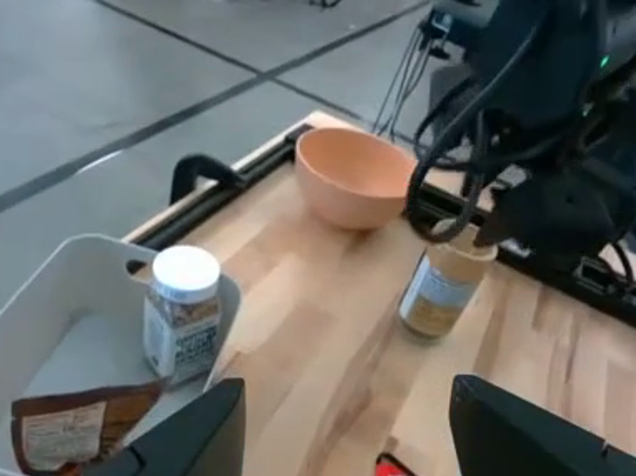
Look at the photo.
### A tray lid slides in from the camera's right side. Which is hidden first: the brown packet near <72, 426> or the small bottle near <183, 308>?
The small bottle.

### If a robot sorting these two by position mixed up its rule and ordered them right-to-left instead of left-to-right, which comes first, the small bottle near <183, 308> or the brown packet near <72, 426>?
The small bottle.

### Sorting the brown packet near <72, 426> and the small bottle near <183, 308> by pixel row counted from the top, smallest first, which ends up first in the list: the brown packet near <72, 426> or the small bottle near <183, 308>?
The small bottle.

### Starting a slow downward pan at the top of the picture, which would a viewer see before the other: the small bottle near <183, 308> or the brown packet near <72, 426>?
The small bottle.

